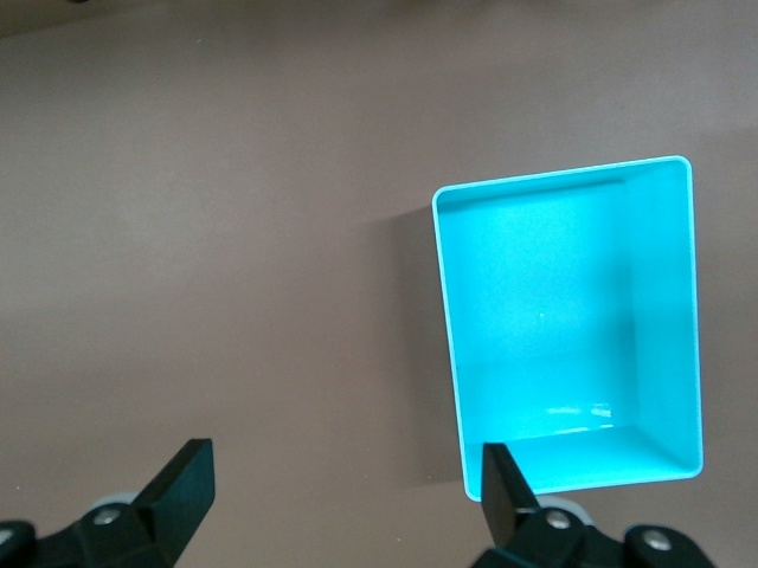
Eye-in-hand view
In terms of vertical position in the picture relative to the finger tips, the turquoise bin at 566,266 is further up.
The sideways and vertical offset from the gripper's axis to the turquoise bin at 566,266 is 23.2 centimeters right and 3.8 centimeters up.
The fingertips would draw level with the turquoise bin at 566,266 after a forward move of 37.9 centimeters.
